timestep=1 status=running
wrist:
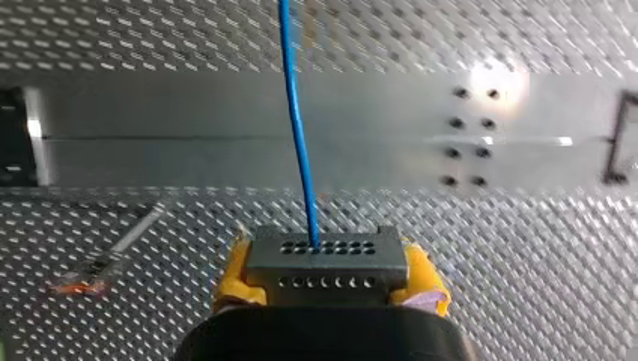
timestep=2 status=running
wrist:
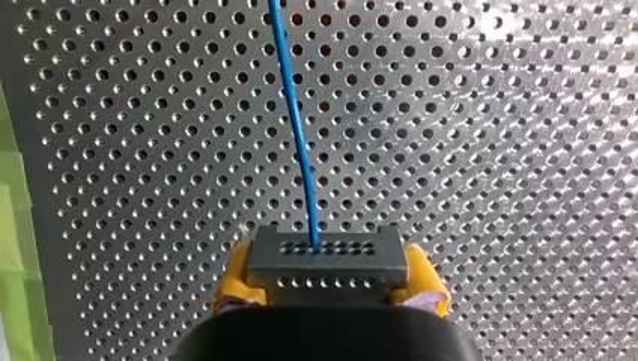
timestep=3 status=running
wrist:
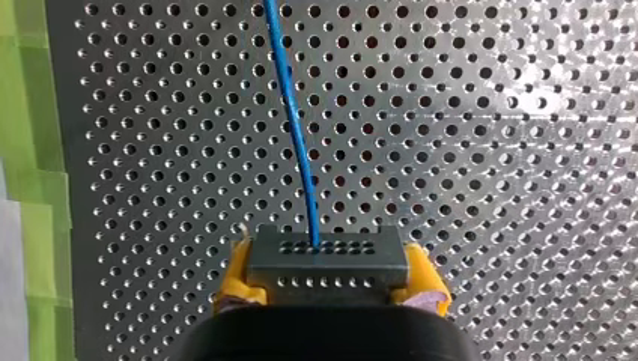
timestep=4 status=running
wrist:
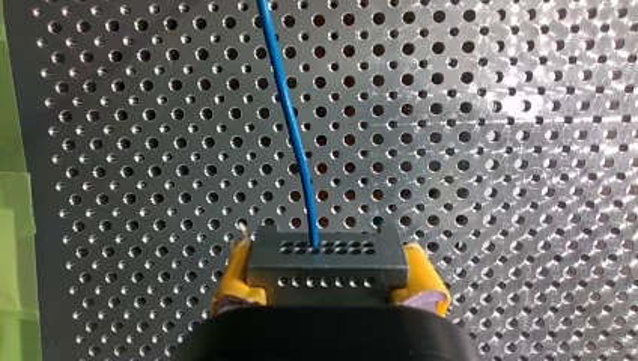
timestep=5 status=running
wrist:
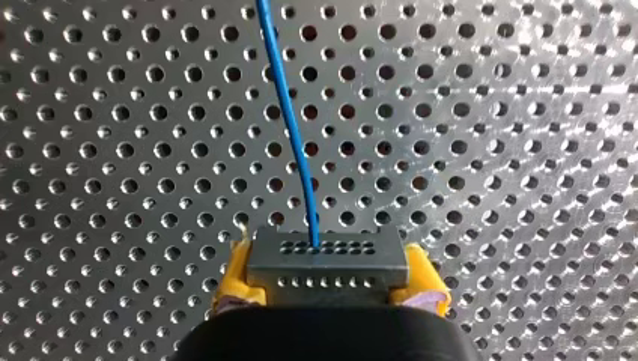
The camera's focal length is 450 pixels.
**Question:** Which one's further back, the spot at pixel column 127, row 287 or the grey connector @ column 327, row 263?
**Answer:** spot at pixel column 127, row 287

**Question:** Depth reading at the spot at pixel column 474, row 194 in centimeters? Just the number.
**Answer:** 25.4

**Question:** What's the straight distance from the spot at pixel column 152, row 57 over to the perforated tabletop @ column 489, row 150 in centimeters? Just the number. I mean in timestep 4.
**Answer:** 24.3

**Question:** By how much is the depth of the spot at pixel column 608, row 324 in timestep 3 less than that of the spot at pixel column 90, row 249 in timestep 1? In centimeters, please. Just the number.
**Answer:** 12.9

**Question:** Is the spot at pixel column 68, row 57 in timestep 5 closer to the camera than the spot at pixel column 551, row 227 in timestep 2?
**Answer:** Yep.

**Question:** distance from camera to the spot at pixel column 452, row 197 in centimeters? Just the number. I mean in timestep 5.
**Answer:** 25.4

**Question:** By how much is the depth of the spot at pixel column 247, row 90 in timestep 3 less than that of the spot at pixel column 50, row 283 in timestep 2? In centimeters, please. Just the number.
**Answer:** 6.2

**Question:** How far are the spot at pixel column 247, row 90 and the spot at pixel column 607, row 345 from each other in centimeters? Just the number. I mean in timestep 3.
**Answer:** 34.3

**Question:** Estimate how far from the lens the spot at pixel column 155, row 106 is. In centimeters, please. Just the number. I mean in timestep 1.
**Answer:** 44.2

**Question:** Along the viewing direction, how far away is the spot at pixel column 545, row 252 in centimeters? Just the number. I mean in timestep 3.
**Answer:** 34.5

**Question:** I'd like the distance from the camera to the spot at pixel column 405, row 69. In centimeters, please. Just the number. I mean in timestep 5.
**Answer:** 23.7

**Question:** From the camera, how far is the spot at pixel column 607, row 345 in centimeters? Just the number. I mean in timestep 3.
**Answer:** 35.9

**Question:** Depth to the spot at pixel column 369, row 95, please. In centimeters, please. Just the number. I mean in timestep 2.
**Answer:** 33.8

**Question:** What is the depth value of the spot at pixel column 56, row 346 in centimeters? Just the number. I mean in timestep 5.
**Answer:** 27.6

